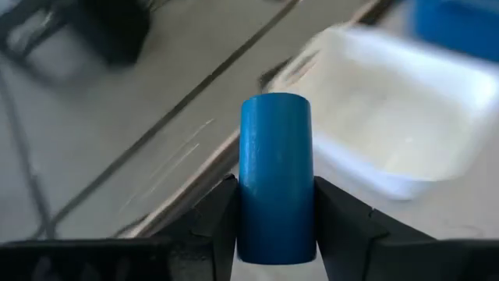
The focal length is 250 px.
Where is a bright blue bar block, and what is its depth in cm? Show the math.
Position in the image: (274, 172)
Endpoints: (276, 93), (276, 264)
Size in the image = 264 - 93 = 171 px
Physical size ≈ 6.2 cm
Depth = focal length * physical size / size in the image = 250 * 6.2 / 171 = 9.1 cm
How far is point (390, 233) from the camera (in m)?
0.060
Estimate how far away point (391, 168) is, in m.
0.289
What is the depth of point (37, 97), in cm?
220.5
